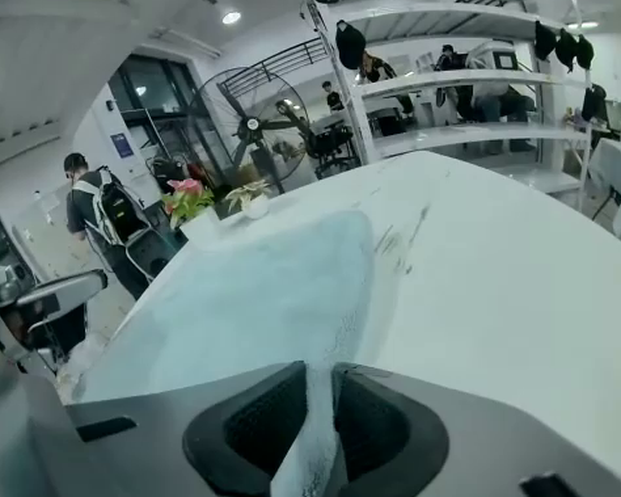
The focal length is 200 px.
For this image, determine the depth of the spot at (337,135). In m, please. 2.30 m
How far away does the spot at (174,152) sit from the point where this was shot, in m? 3.79 m
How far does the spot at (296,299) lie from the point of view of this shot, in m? 0.17 m
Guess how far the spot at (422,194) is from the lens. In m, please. 0.25 m
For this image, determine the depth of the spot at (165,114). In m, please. 3.57 m
